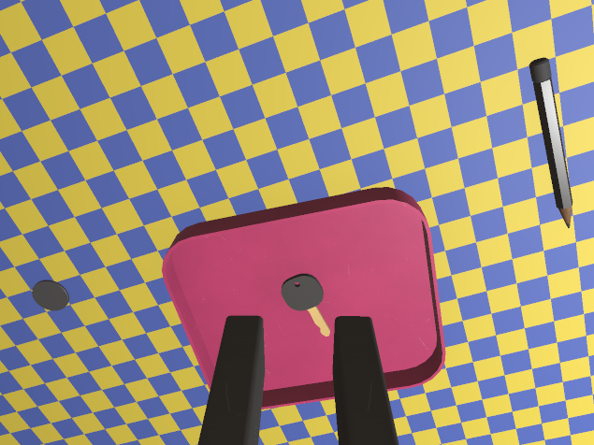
The pencil at (552, 136) nearer to the lens than the tray at (349, 272)? (Y/N)
Y

Need the closer of the key at (306, 297) and the surface at (430, 76) to the camera.
the surface at (430, 76)

Work out how far the tray at (349, 272) is from the key at (306, 297).
3.5 centimeters

Between the surface at (426, 56) and the coin at (50, 294), which is further from where the shot was taken?
the coin at (50, 294)

Which is farther out, the surface at (501, 249) or the surface at (144, 58)?
the surface at (501, 249)

I'm trying to tell which is farther from the camera, the surface at (57, 283) or the surface at (365, 73).
the surface at (57, 283)

Tell me the distance between the camera and the surface at (17, 194).
31.1 centimeters

